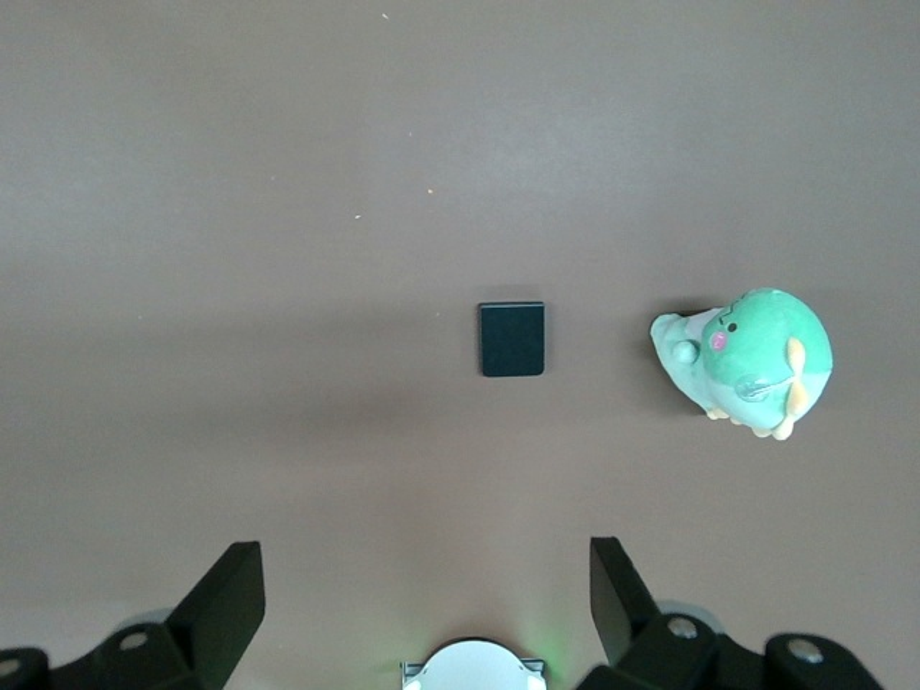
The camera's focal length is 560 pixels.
What's the remaining forward stroke to the green plush dinosaur at (746, 361)? Give it in mm. Roughly is fine.
=> 305 millimeters.
End effector frame, image vertical: up or down toward the green plush dinosaur at (746, 361)?
=> Up.
Estimate how far the green plush dinosaur at (746, 361) sits to the left or right of the gripper tips. Give it in mm. Roughly is fine.
=> Right by 253 millimeters.
